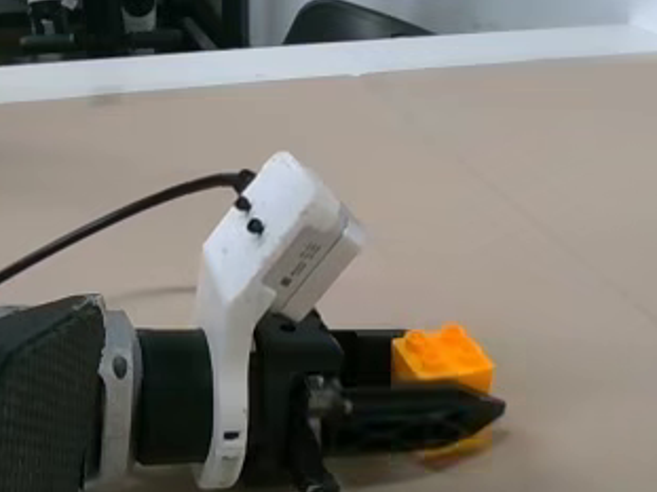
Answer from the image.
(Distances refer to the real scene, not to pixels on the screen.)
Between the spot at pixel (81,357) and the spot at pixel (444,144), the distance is 53.9 centimeters.
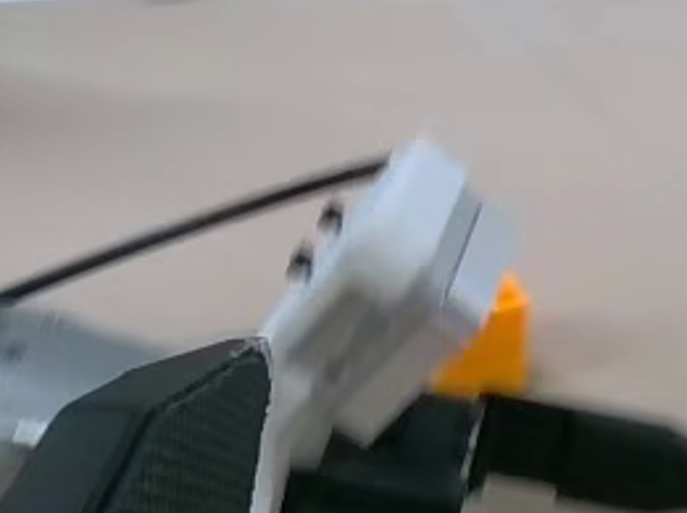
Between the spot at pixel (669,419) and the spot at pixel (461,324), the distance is 16.8 centimeters.
